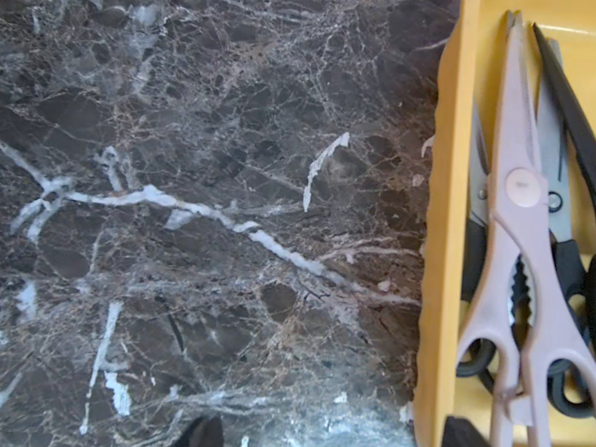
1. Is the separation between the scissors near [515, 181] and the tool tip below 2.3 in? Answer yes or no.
No.
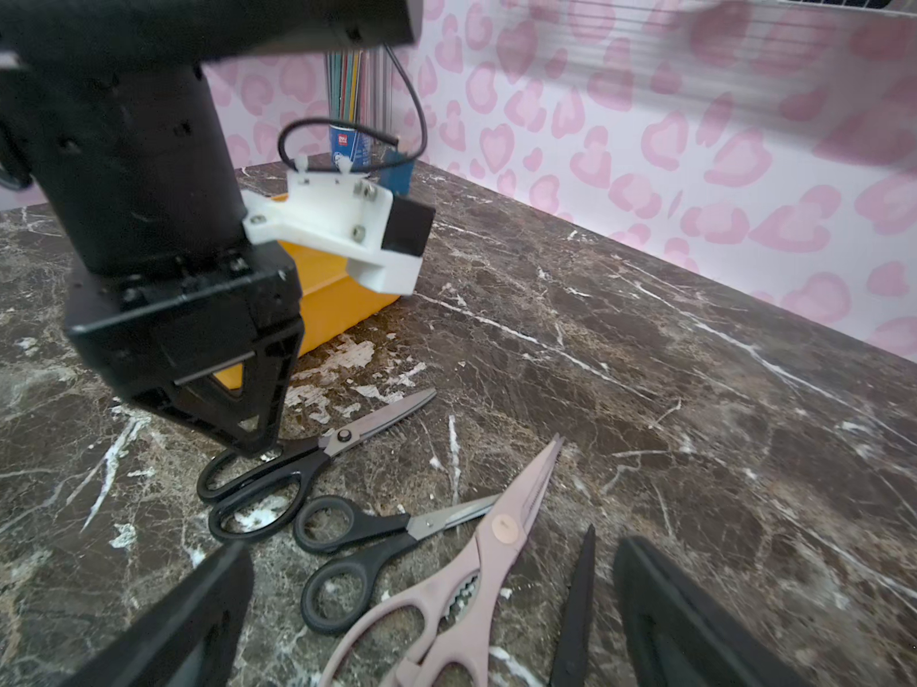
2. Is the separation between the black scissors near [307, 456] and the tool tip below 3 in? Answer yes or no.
No.
